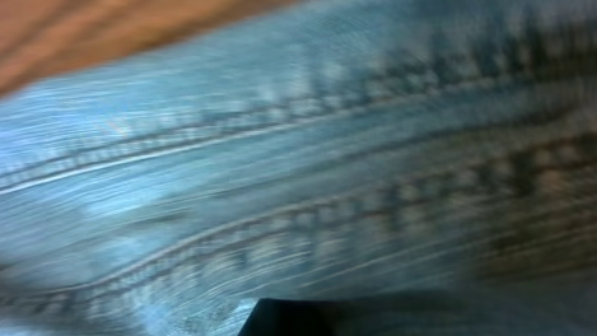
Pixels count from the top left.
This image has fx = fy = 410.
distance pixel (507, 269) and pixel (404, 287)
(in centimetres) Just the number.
2.1
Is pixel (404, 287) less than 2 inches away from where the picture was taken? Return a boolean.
false
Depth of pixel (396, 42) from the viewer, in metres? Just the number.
0.084
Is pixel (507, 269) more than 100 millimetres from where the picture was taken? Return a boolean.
false
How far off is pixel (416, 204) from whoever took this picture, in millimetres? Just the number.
89
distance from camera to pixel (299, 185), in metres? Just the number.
0.098
